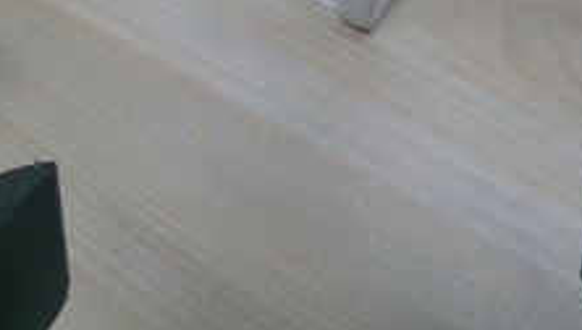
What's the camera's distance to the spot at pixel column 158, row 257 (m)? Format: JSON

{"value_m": 0.130}

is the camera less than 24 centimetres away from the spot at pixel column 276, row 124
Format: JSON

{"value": true}

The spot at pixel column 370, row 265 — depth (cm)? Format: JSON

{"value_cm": 12.9}

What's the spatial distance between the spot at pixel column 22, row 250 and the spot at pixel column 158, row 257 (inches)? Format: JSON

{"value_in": 2.3}

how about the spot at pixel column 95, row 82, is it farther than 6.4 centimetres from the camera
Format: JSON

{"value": true}

